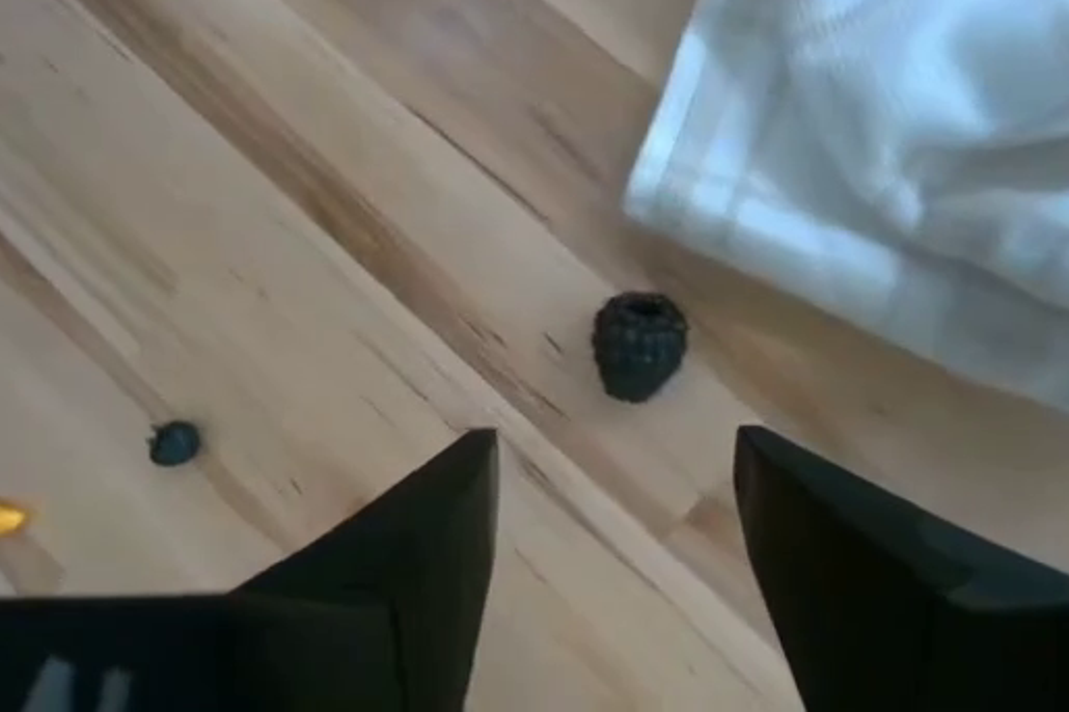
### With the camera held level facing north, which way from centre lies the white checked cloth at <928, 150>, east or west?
east

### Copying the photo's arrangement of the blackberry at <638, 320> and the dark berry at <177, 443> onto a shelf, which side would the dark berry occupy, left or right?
left

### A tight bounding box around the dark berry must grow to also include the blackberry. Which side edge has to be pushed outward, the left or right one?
right

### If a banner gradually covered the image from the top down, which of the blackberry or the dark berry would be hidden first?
the blackberry

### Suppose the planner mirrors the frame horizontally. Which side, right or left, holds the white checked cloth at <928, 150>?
left

